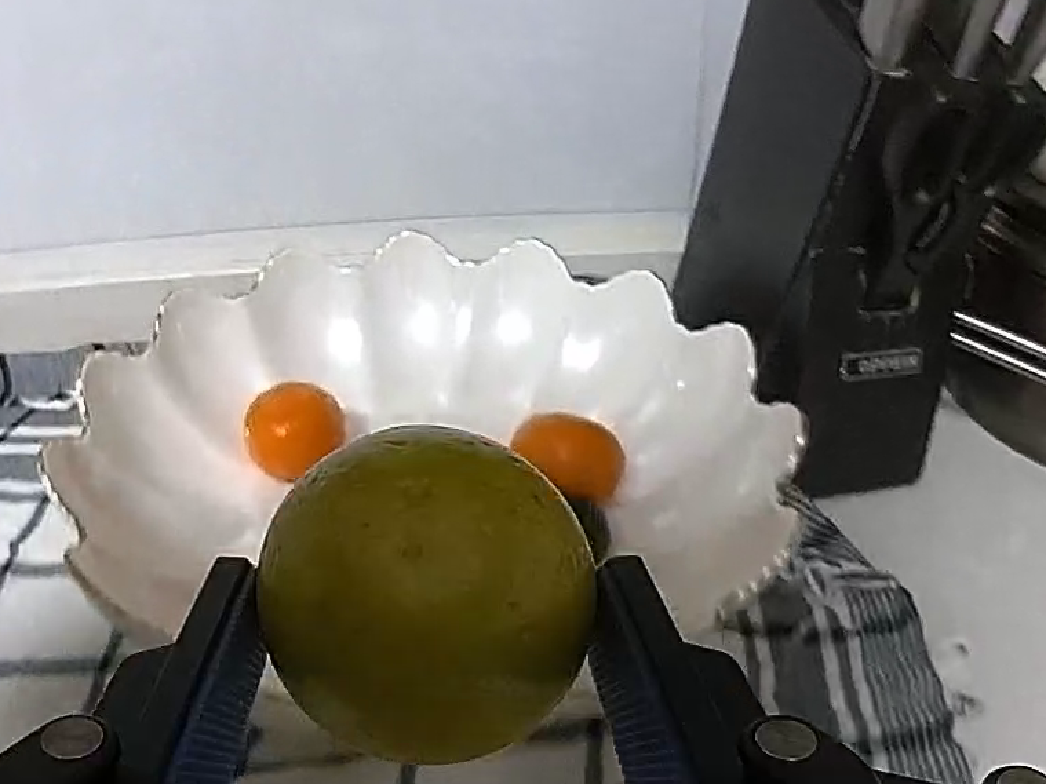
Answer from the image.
Determine if the large green citrus near column 425, row 594 sits right or left of the bowl near column 167, row 433 in the picture.
Right
Is the large green citrus near column 425, row 594 narrow enough to grasp if the fingers open to 10cm? Return a boolean.
True
would the bowl near column 167, row 433 travel farther from the camera or closer to it on its way to the large green citrus near column 425, row 594?
Closer
